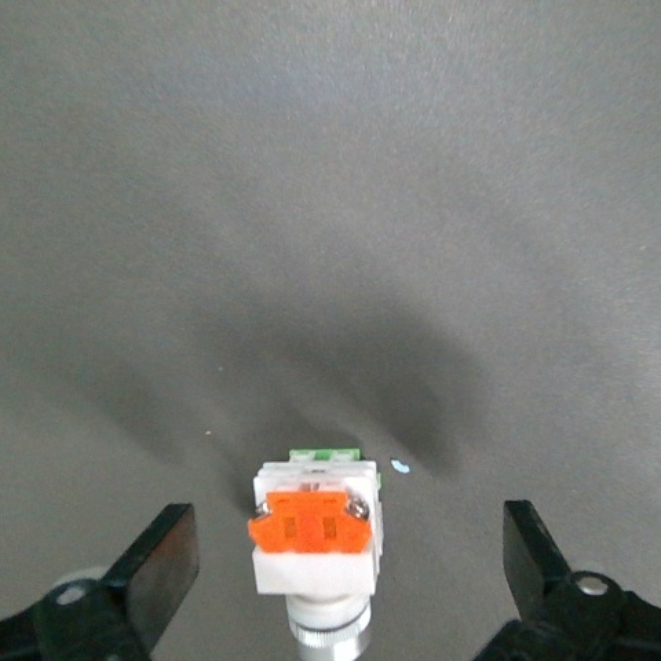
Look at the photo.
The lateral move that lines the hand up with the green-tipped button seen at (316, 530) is 1 centimeter left.
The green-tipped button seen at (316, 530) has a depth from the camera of 15 centimeters.
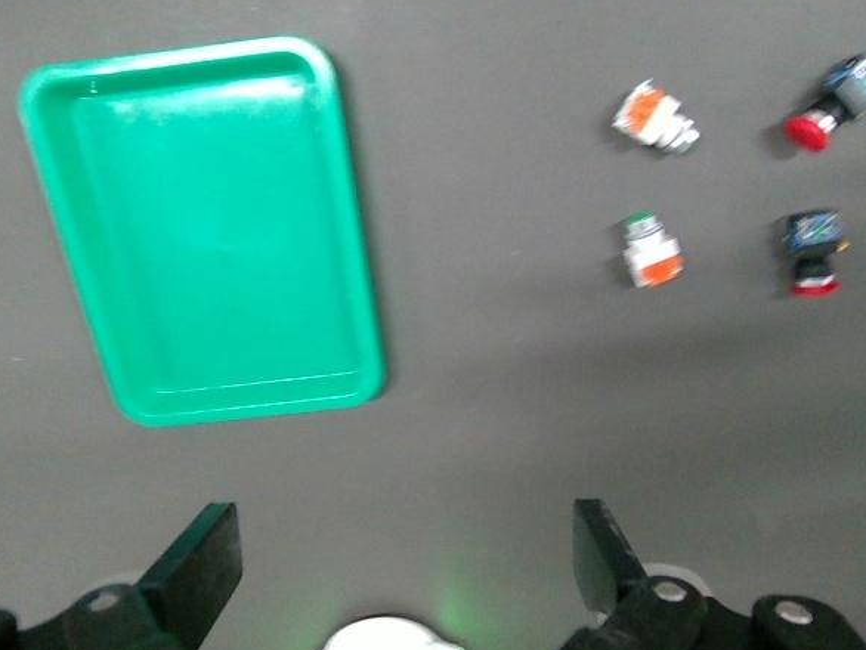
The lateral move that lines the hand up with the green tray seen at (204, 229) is 21 centimeters left.
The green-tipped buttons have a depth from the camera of 51 centimeters.
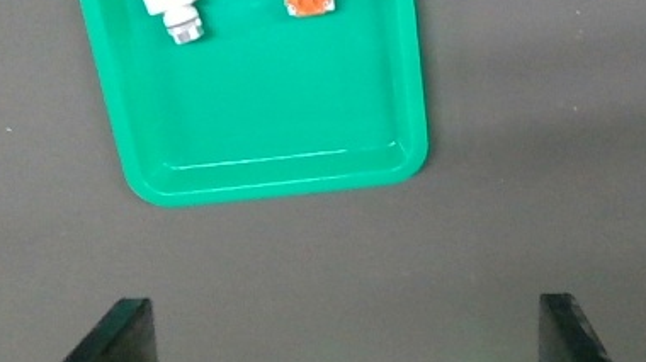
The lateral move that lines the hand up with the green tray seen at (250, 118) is 11 centimeters left.
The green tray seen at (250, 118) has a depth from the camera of 58 centimeters.
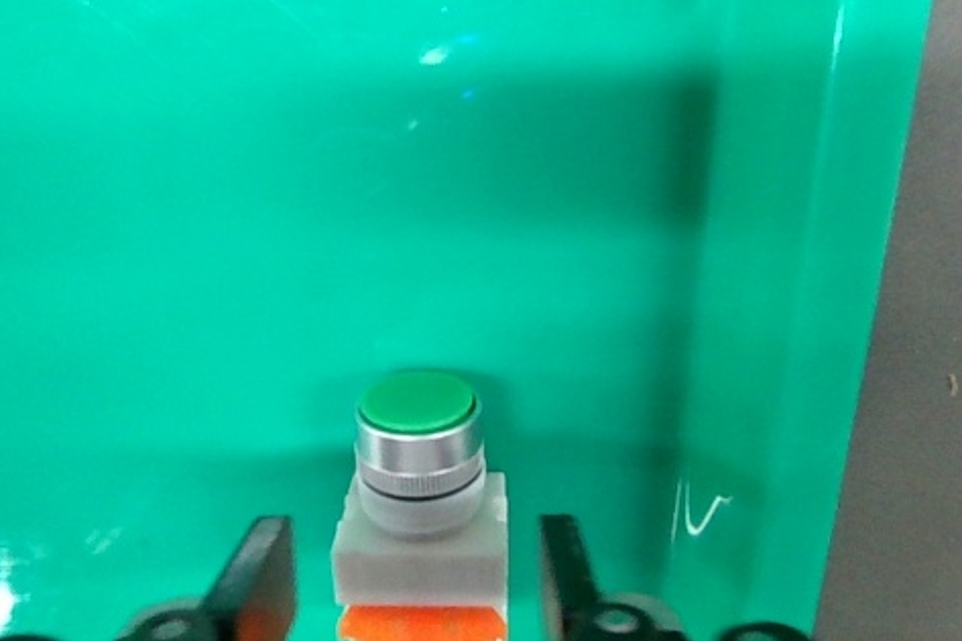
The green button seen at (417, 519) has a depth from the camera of 16 centimeters.
